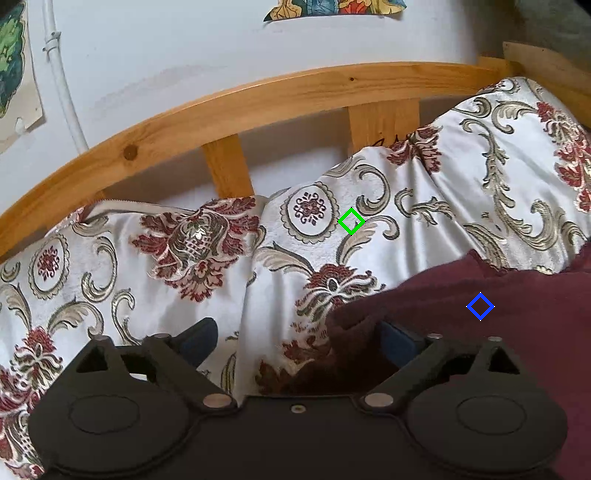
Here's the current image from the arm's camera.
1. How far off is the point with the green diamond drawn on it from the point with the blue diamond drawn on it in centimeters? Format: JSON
{"value_cm": 16.0}
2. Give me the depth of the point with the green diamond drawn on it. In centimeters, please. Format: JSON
{"value_cm": 28.5}
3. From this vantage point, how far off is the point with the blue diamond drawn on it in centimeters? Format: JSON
{"value_cm": 15.9}
